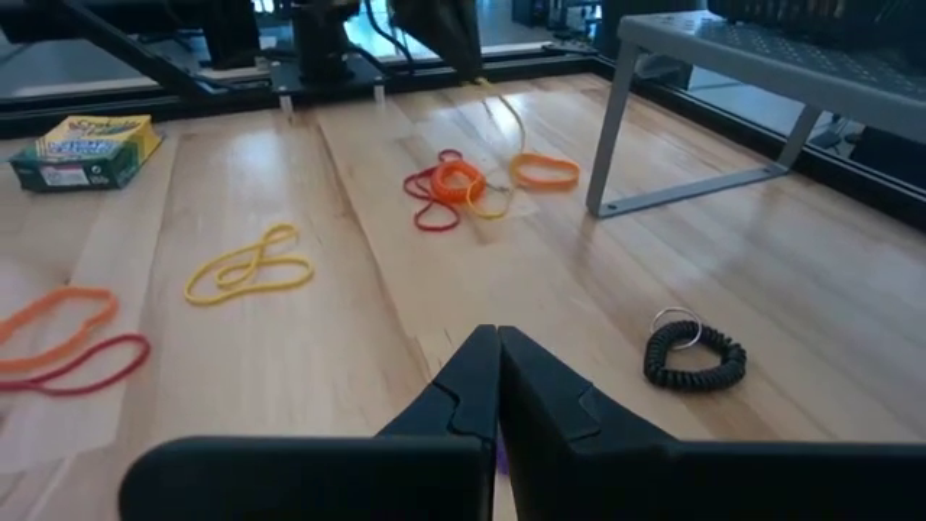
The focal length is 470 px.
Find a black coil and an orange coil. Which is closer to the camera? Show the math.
Black coil: at (715, 378), depth ≈ 22.5 cm
Orange coil: at (449, 194), depth ≈ 37.0 cm
Compare the depths: 22.5 < 37.0
Answer: black coil
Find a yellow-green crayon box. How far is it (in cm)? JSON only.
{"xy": [88, 157], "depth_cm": 37.5}
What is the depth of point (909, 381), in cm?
23.4
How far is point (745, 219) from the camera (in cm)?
35.5
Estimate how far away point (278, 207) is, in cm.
36.2
